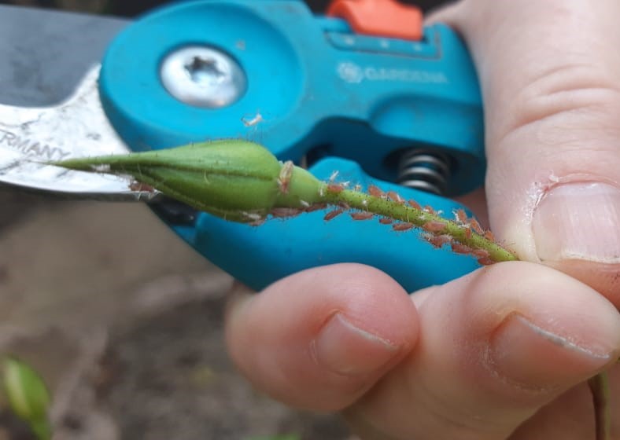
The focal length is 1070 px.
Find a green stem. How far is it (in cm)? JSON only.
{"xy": [415, 218], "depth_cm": 13.3}
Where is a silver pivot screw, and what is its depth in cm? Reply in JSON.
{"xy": [203, 77], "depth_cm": 18.2}
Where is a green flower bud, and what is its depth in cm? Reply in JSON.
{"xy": [215, 177], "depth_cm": 13.1}
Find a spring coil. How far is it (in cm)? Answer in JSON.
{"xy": [424, 170], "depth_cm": 18.3}
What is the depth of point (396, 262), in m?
0.17
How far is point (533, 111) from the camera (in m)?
0.17
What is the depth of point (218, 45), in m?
0.19
